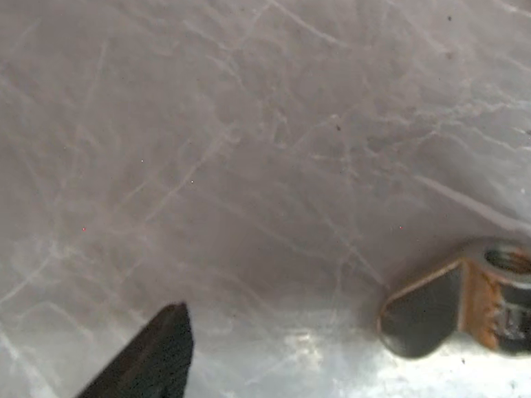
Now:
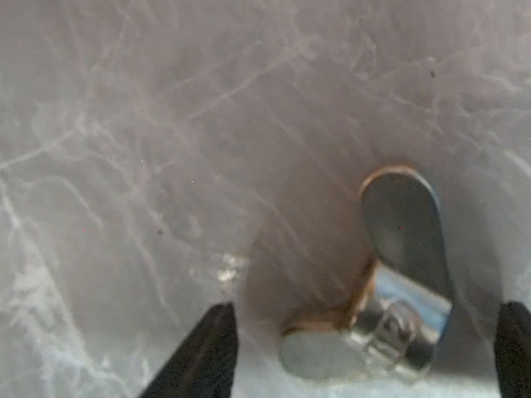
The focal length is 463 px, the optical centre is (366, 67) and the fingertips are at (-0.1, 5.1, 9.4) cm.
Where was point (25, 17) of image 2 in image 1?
out of view
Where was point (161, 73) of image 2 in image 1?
[114, 189]
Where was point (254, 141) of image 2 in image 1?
[204, 224]
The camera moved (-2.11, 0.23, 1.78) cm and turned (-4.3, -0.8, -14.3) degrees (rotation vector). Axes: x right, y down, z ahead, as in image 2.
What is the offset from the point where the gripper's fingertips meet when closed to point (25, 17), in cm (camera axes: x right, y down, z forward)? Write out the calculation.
Same point in image 1: out of view, so can't triangulate
Estimated depth ≈ 10.2 cm
Right of the camera = (x - centre x) * depth / focal length = (25 - 366) * 10.2 / 463 = -7.5 cm
Down from the camera = (y - centre y) * depth / focal length = (17 - 67) * 10.2 / 463 = -1.1 cm
Offset = (right, down, depth) - fingertips = (-7.5, -1.1, 10.2) - (-0.1, 5.1, 9.4) = (-7.4, -6.2, 0.8) cm
If I closed now, would that point be between the fingertips? no
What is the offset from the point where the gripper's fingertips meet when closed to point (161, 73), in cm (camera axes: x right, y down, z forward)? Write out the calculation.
Same point in image 1: (114, 189)
Lens distortion: small
Corrected for the turn = (114, 189) rotated by (4.3, 0.8, 14.3) degrees = (108, 89)
Shift in x = 108 - 161 = -53 px
Pixels from centre = 108 - 366 = -258 px
Depth = (focal length * move right - pixels from centre * move ahead) / shift = (463 * (-2.11) - (-258) * 1.78) / (-53) = (-976.93 - (-459.24)) / (-53) = -517.69 / (-53) = 9.8 cm
Right of the camera = (x - centre x) * depth / focal length = (161 - 366) * 9.8 / 463 = -4.3 cm
Down from the camera = (y - centre y) * depth / focal length = (73 - 67) * 9.8 / 463 = 0.1 cm
Offset = (right, down, depth) - fingertips = (-4.3, 0.1, 9.8) - (-0.1, 5.1, 9.4) = (-4.2, -5.0, 0.4) cm
If I closed now, would that point be between the fingertips? no
